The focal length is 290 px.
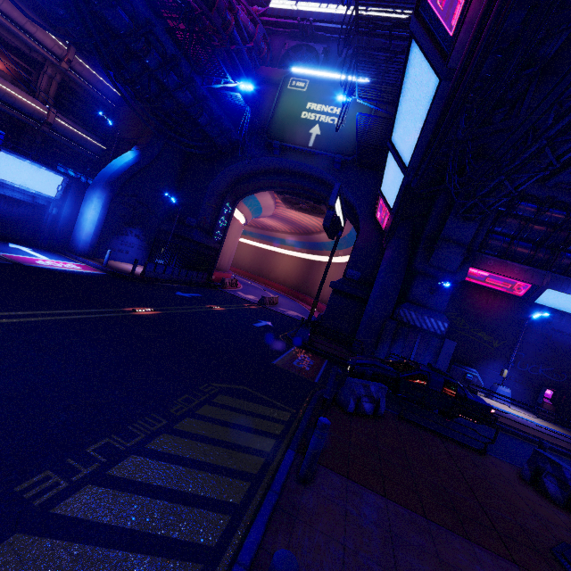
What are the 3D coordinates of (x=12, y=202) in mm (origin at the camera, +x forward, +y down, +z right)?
(16578, -4792, -15879)

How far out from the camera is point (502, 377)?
1919 centimetres

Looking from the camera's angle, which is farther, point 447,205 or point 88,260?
point 88,260

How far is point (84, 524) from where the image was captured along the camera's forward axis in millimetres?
3182

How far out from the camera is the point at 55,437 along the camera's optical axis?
4.19 meters

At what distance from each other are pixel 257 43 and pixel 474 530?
29.9 m

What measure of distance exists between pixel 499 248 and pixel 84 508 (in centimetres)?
2319

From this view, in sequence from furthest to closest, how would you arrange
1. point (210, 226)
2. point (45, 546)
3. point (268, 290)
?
point (268, 290) → point (210, 226) → point (45, 546)

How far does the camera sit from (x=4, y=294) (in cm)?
868

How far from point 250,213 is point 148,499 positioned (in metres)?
33.7

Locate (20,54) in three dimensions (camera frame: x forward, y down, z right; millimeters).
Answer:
(18953, -15311, -17620)

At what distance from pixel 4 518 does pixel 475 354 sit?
2326 cm

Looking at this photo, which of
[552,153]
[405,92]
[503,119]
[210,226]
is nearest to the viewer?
[405,92]

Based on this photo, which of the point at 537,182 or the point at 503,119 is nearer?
the point at 503,119

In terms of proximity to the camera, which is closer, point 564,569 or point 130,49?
point 564,569

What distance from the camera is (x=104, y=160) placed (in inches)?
986

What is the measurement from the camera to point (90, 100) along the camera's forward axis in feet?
77.8

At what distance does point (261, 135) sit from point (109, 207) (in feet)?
39.1

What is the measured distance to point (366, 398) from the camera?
28.4 ft

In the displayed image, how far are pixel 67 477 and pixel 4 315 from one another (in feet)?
20.0

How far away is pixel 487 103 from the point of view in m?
6.20

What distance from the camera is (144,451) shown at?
4504 millimetres

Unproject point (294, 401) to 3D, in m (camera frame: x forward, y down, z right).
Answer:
(8.31, 3.36, 0.27)
